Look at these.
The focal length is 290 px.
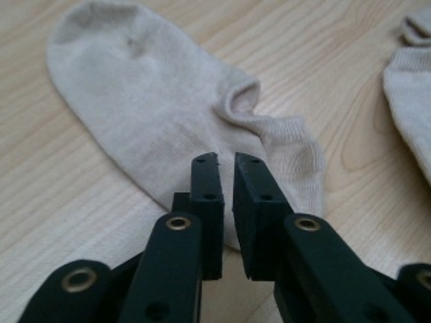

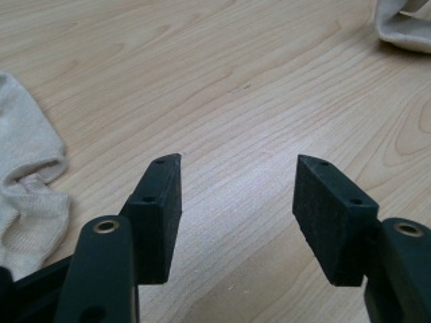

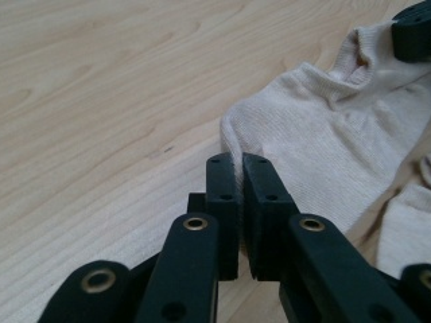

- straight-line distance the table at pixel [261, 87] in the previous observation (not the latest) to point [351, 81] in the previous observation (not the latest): 2.8 inches.
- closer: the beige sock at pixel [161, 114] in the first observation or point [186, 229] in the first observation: Point [186, 229] in the first observation.
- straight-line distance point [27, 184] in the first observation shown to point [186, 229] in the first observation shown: 3.9 inches.
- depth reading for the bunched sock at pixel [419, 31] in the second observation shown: 10.3 inches.
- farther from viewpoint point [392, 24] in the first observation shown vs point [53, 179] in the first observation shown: Point [392, 24] in the first observation shown.
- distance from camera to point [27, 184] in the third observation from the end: 5.1 inches.
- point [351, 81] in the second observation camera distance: 9.0 inches.
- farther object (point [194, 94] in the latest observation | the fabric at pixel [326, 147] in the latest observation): Point [194, 94] in the latest observation.
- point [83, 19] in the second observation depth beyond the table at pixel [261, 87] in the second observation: 2.5 inches.
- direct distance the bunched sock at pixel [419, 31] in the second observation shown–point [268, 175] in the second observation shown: 8.4 inches.
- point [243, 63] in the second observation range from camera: 9.5 inches.
